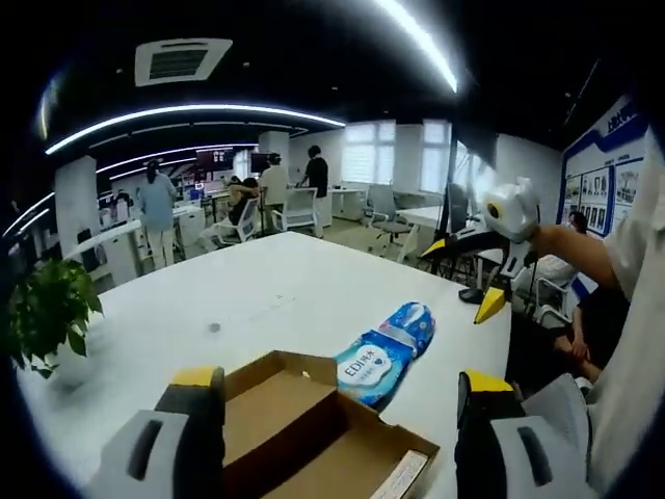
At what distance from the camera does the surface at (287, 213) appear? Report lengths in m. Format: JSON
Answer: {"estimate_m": 2.63}
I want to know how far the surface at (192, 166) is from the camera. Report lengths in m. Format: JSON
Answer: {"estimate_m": 4.46}
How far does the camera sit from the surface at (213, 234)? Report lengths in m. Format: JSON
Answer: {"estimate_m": 2.34}
